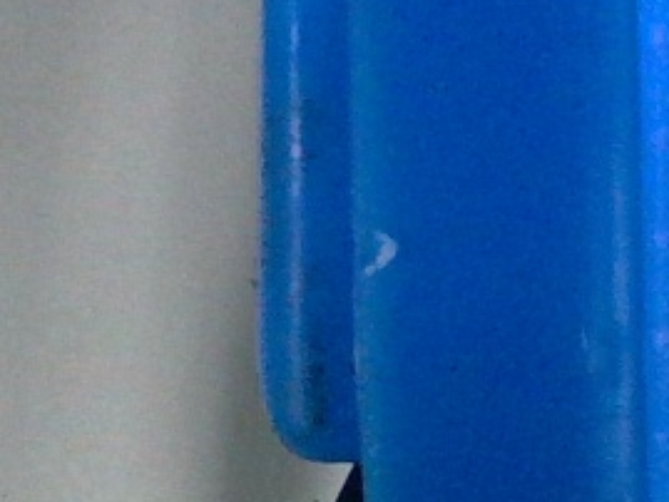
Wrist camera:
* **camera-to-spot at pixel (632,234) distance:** 6.0 cm.
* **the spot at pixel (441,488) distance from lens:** 6.4 cm.
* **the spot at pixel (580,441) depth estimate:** 6.0 cm.
